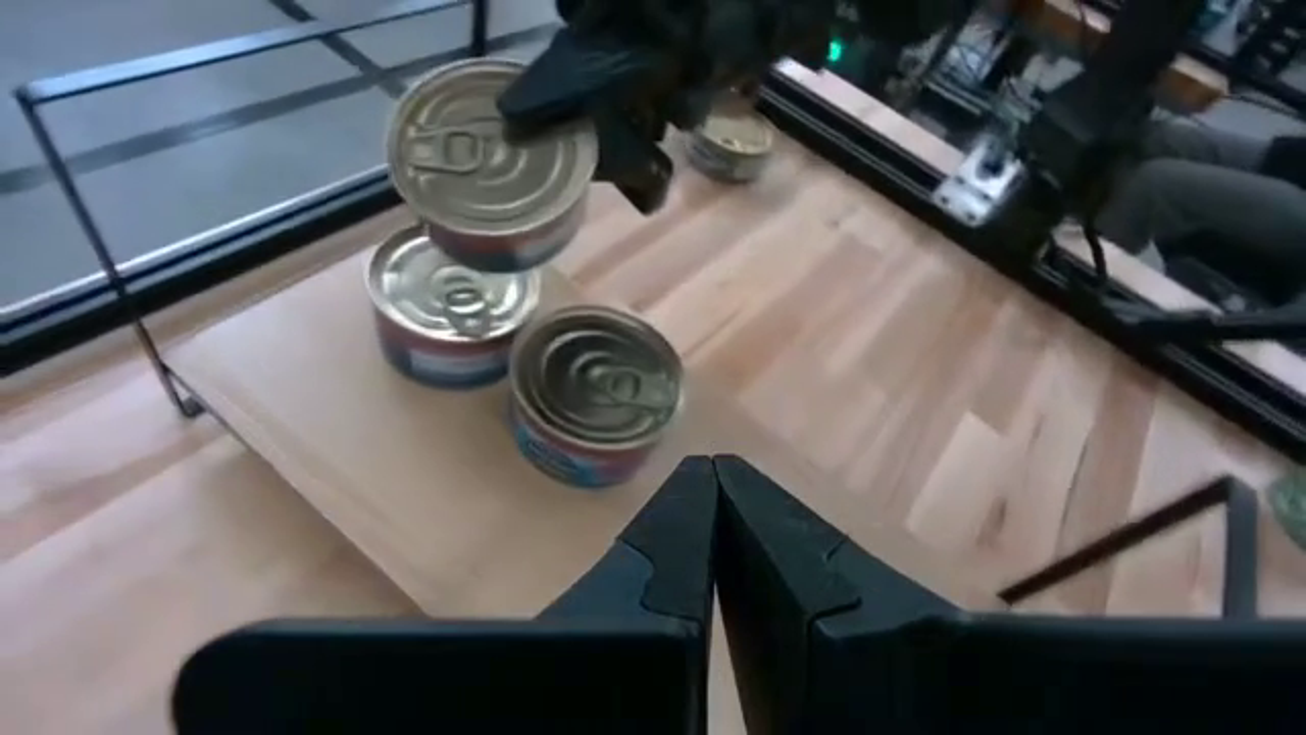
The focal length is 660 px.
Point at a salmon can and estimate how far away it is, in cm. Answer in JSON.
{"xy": [596, 374], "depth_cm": 31.9}
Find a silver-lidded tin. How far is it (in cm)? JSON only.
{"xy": [731, 141], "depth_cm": 60.4}
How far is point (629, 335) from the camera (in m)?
0.338
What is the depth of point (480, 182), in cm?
26.7
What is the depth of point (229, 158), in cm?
174.0
